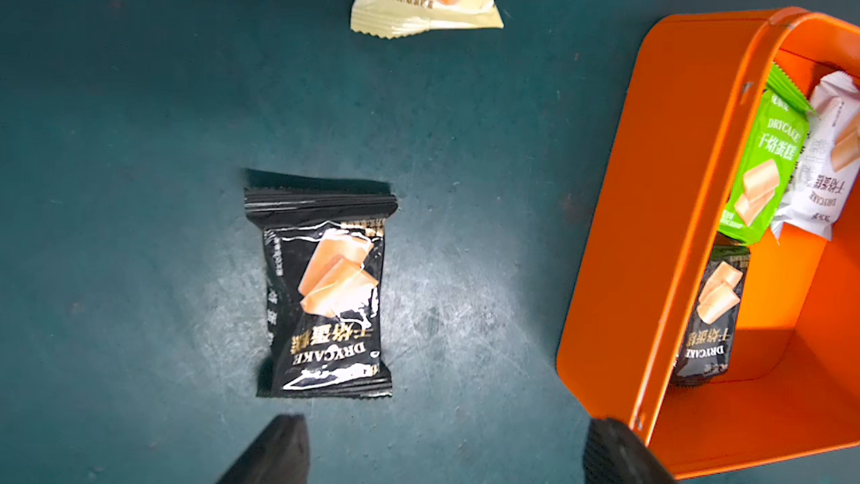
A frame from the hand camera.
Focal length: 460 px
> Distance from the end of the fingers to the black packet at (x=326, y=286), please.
about 3.2 in
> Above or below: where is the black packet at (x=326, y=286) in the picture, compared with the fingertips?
above
